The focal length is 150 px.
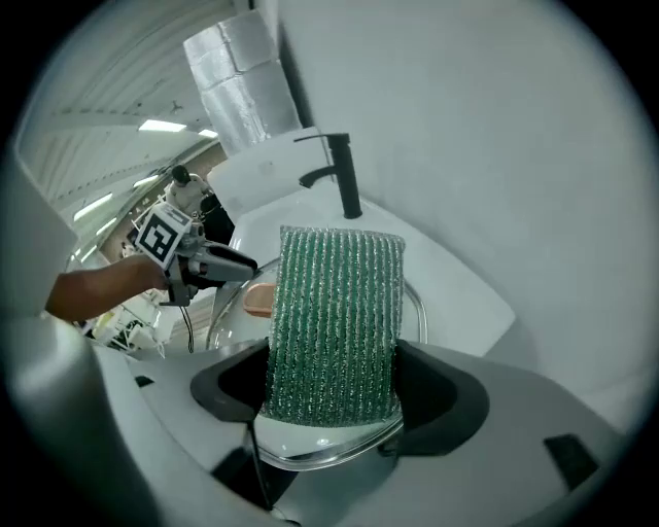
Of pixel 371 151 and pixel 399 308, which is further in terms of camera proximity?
pixel 371 151

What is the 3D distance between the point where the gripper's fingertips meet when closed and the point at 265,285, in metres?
0.09

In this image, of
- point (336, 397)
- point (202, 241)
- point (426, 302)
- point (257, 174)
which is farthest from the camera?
point (257, 174)

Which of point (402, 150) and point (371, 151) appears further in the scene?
point (371, 151)

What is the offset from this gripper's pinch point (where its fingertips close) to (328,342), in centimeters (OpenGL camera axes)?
(0.5, 0.5, 1.7)

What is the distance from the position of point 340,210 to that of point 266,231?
22.7 cm

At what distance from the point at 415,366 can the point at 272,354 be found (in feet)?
0.28

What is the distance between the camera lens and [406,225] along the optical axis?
278 mm

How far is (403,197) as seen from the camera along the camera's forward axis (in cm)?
29.3

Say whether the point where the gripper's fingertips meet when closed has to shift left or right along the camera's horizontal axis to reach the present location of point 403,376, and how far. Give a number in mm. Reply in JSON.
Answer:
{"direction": "right", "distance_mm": 50}

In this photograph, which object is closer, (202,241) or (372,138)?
(202,241)

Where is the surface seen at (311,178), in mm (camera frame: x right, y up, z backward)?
(-39, 165, -275)

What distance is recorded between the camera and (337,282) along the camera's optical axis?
3.93 inches

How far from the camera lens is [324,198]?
0.49m

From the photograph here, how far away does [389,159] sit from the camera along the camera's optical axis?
0.910 ft

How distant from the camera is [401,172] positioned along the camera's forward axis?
0.27 metres

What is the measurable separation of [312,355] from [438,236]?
27.3 cm

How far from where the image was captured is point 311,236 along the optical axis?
0.356ft

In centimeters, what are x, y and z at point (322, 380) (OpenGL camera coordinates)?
(-0.6, -7.0, -8.1)

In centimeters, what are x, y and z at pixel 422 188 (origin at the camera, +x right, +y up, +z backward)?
(15.8, 13.2, -23.4)

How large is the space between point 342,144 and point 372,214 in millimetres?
161

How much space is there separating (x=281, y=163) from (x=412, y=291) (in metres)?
0.67

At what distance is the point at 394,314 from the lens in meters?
0.10

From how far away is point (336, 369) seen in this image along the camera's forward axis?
8.3 centimetres

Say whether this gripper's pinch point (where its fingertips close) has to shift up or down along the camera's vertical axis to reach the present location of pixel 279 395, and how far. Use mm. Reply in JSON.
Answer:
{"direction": "down", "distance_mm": 28}

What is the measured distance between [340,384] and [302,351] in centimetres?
3.1

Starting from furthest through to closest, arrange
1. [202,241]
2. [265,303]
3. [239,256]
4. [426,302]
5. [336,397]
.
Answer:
1. [239,256]
2. [202,241]
3. [426,302]
4. [265,303]
5. [336,397]
